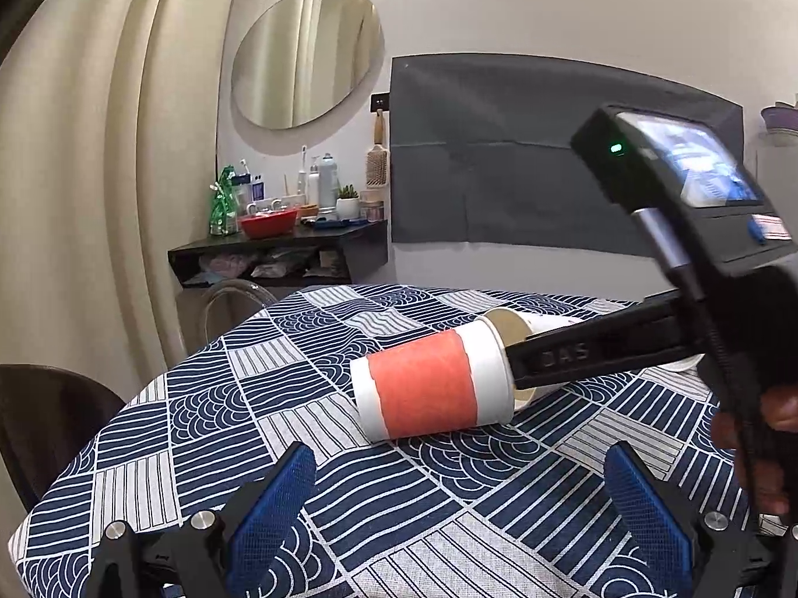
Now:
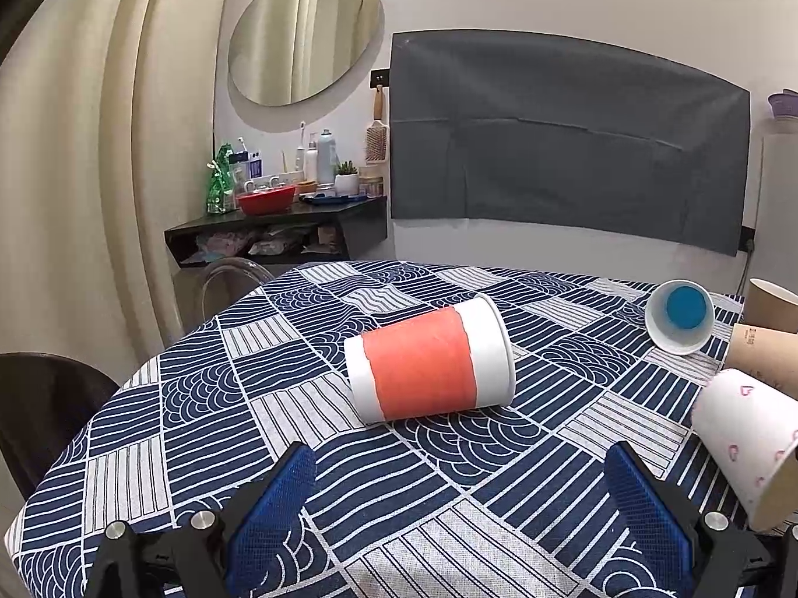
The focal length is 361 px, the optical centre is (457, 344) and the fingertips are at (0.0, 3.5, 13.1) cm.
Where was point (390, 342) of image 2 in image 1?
[393, 362]
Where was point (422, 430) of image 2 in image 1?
[425, 448]
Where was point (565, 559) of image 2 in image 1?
[565, 567]
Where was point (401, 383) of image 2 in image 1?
[404, 401]
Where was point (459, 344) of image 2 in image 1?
[459, 364]
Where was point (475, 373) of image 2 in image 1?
[475, 392]
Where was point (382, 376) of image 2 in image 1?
[386, 395]
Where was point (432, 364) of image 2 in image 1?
[434, 383]
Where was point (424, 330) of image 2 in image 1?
[426, 351]
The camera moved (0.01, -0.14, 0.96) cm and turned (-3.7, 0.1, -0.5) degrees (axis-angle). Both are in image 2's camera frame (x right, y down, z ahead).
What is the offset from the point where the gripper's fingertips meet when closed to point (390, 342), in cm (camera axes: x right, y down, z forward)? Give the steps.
Same point in image 1: (393, 362)
Lens distortion: small
Without the rotation = (393, 362) rotated by (3.7, -0.1, 0.5) degrees = (392, 338)
Shift in y = 338 - 342 = -4 px, too small to triangulate
Depth by eye ≈ 19.9 cm
Right of the camera = (x - centre x) * depth / focal length = (390 - 457) * 19.9 / 361 = -3.7 cm
Down from the camera = (y - centre y) * depth / focal length = (342 - 344) * 19.9 / 361 = -0.1 cm
From the fingertips = (right, down, depth) - fingertips = (-3.7, -0.1, 19.9) - (0.0, 3.5, 13.1) = (-3.7, -3.6, 6.8) cm
Between the fingers? no
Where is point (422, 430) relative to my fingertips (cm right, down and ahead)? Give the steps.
Same point in image 1: (425, 448)
Lens distortion: small
Without the rotation = (425, 448) rotated by (3.7, -0.1, 0.5) degrees = (424, 423)
Shift in y = 423 - 430 = -7 px, too small to triangulate
Depth by eye ≈ 21.6 cm
Right of the camera ≈ -2.1 cm
Down from the camera ≈ 5.3 cm
From the fingertips = (right, down, depth) - fingertips = (-2.1, 5.3, 21.6) - (0.0, 3.5, 13.1) = (-2.1, 1.8, 8.5) cm
Between the fingers? no
